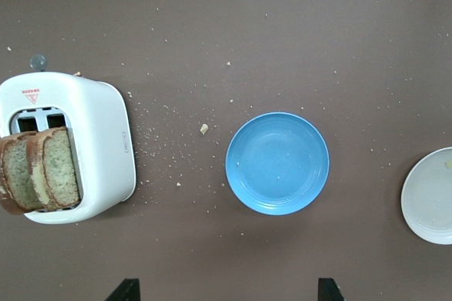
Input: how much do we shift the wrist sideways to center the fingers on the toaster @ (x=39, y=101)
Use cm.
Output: left: 28.5 cm
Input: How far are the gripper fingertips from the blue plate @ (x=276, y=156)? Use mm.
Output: 441 mm
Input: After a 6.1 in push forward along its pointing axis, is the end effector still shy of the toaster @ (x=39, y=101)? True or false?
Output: true
